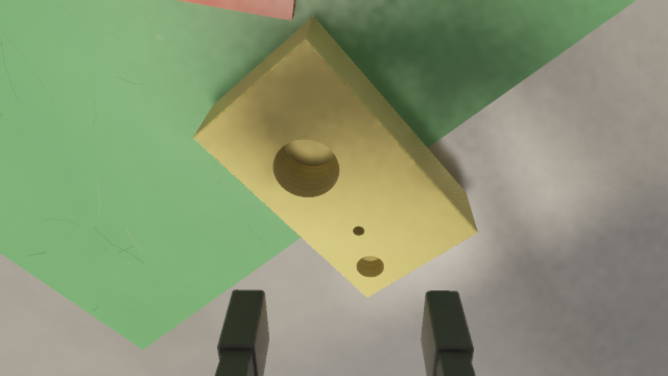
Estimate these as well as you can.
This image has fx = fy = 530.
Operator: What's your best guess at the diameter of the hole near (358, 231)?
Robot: 0.4 cm
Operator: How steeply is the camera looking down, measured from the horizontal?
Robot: 58 degrees
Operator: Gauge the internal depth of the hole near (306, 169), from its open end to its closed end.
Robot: 2.2 cm
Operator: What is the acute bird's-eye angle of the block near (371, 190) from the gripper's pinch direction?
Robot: 49 degrees
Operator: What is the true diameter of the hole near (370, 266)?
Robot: 1.0 cm
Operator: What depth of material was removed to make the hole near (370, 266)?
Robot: 1.0 cm
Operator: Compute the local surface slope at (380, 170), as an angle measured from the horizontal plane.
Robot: 0 degrees
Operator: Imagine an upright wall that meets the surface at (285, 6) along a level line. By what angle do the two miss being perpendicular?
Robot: 0 degrees
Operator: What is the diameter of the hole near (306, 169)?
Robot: 2.2 cm
